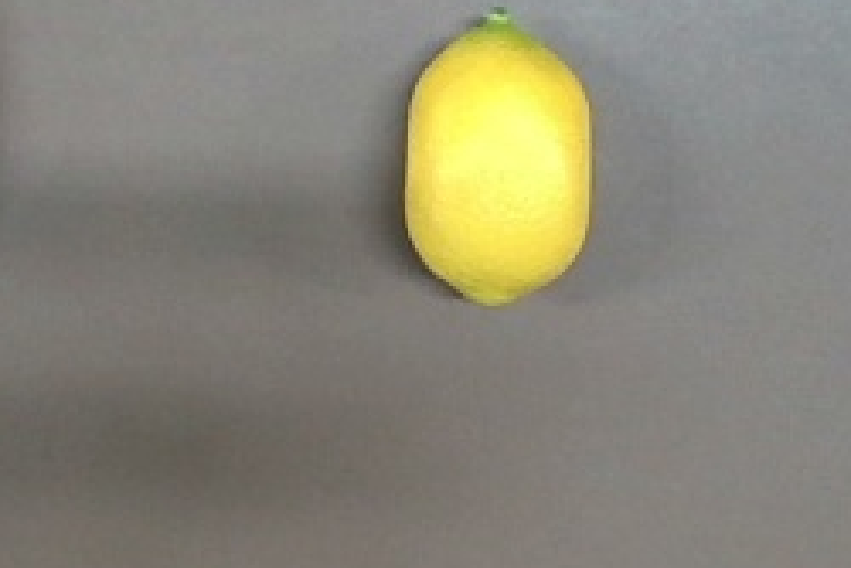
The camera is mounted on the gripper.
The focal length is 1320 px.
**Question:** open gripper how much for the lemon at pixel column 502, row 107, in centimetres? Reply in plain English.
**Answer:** Width-wise, the lemon at pixel column 502, row 107 comes in at 5.5 cm.

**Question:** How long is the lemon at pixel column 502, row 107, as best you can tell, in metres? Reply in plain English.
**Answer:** Measured along its longest side, the lemon at pixel column 502, row 107 is about 0.093 m.

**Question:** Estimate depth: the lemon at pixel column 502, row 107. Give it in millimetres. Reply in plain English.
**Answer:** The distance between the lens and the lemon at pixel column 502, row 107 is 393 mm.

